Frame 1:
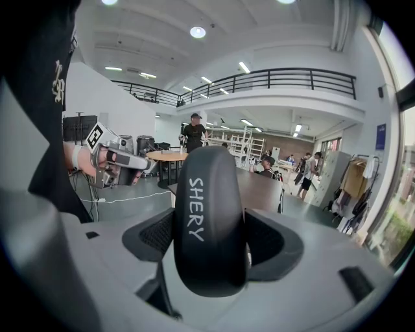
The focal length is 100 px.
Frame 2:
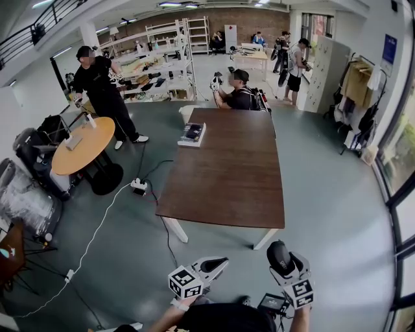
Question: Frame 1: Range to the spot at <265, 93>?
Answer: 7.0 feet.

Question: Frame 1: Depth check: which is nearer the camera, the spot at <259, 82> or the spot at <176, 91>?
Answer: The spot at <259, 82>.

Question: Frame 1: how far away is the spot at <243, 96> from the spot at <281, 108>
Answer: 3.9 feet.

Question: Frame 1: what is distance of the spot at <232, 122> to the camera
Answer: 19.6 feet.

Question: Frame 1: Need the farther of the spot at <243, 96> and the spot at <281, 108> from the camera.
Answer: The spot at <243, 96>.

